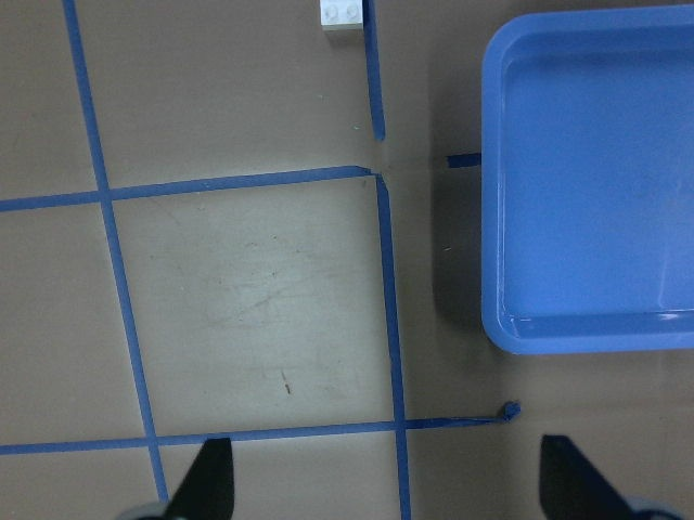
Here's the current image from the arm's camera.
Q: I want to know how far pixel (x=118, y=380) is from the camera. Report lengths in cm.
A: ~47.5 cm
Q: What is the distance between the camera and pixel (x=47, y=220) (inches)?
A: ~17.5 in
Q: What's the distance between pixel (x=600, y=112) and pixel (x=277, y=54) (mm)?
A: ~266 mm
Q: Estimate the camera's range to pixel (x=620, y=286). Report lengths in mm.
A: ~437 mm
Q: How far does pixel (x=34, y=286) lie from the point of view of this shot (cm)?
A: ~45.7 cm
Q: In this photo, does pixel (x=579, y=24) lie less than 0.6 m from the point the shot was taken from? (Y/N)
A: Y
